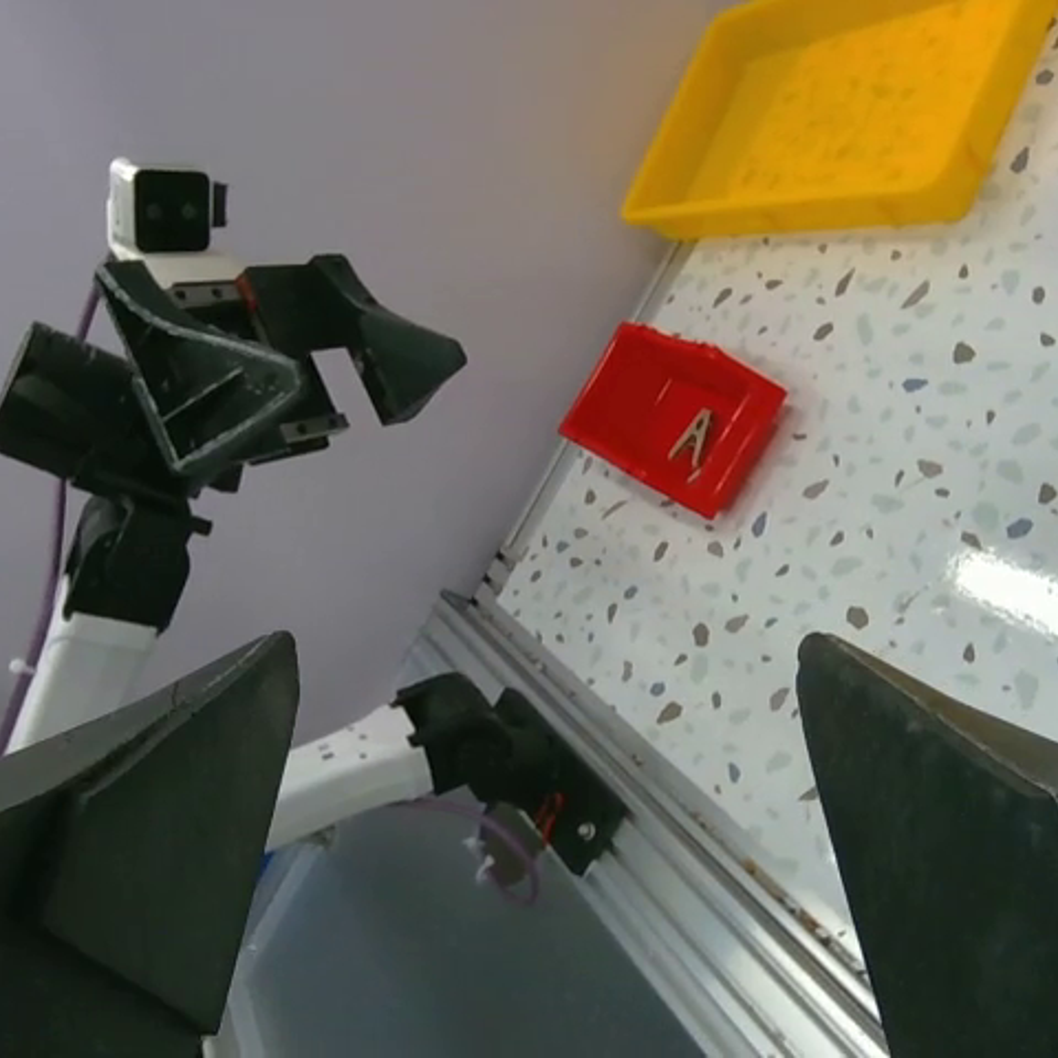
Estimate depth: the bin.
about 79.5 centimetres
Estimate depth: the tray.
about 80.0 centimetres
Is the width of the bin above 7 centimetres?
yes
